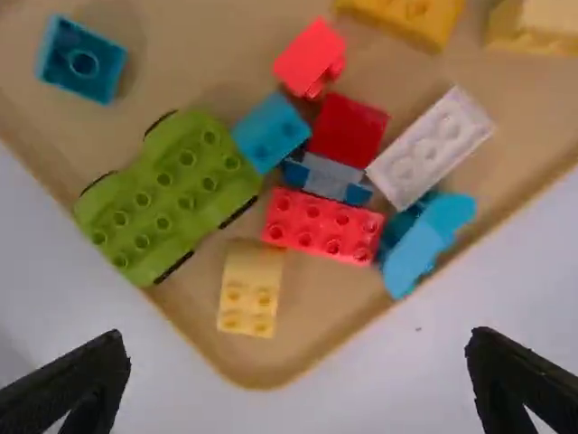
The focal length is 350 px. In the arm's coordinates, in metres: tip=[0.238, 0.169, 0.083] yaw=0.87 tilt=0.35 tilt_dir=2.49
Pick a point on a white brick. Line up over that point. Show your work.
White brick: at (431, 149)
Spot straight below the gripper: (301, 258)
Gap right in the picture ≈ 0.069 m
Gap up in the picture ≈ 0.061 m
Picture right, in the arm's axes = (cos(yaw), sin(yaw)) = (cos(0.87), sin(0.87)) = (0.645, 0.764)
Picture up, in the arm's axes = (-sin(yaw), cos(yaw)) = (-0.764, 0.645)
Move = gap right * picture right + gap up * picture up = 0.069 * (0.645, 0.764) + 0.061 * (-0.764, 0.645) = (-0.002, 0.092) m
New position = tip + move = (0.238, 0.169) + (-0.002, 0.092) = (0.236, 0.261) m
Distance to move = sqrt((-0.002)^2 + 0.092^2) = 0.092 m
Already lined up (within 0.02 m)? 0.092 >= 0.02, so no
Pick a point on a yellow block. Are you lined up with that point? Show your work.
Yellow block: at (250, 294)
Spot straight below the gripper: (301, 258)
Gap right in the picture ≈ -0.028 m
Gap up in the picture ≈ -0.017 m
Picture right, in the arm's axes = (cos(yaw), sin(yaw)) = (cos(0.87), sin(0.87)) = (0.645, 0.764)
Picture up, in the arm's axes = (-sin(yaw), cos(yaw)) = (-0.764, 0.645)
Move = gap right * picture right + gap up * picture up = -0.028 * (0.645, 0.764) + (-0.017) * (-0.764, 0.645) = (-0.005, -0.032) m
New position = tip + move = (0.238, 0.169) + (-0.005, -0.032) = (0.233, 0.137) m
Distance to move = sqrt((-0.005)^2 + (-0.032)^2) = 0.032 m
Lined up (within 0.02 m)? 0.032 >= 0.02, so no
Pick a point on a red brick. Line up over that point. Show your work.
Red brick: at (322, 228)
Spot straight below the gripper: (301, 258)
Gap right in the picture ≈ 0.012 m
Gap up in the picture ≈ 0.020 m
Picture right, in the arm's axes = (cos(yaw), sin(yaw)) = (cos(0.87), sin(0.87)) = (0.645, 0.764)
Picture up, in the arm's axes = (-sin(yaw), cos(yaw)) = (-0.764, 0.645)
Move = gap right * picture right + gap up * picture up = 0.012 * (0.645, 0.764) + 0.020 * (-0.764, 0.645) = (-0.008, 0.022) m
New position = tip + move = (0.238, 0.169) + (-0.008, 0.022) = (0.230, 0.191) m
Distance to move = sqrt((-0.008)^2 + 0.022^2) = 0.023 m
Already lined up (within 0.02 m)? 0.023 >= 0.02, so no
